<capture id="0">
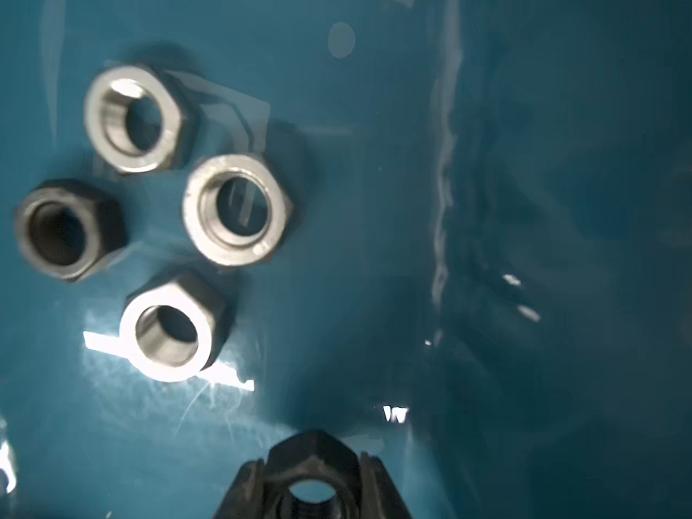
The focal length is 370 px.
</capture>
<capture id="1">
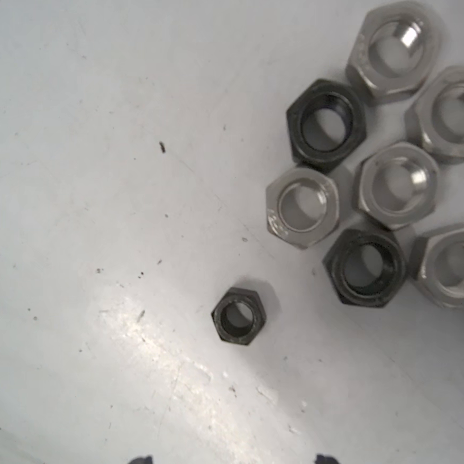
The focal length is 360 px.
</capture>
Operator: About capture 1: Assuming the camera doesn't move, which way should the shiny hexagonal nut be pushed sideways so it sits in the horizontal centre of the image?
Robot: left
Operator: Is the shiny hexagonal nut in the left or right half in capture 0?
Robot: left
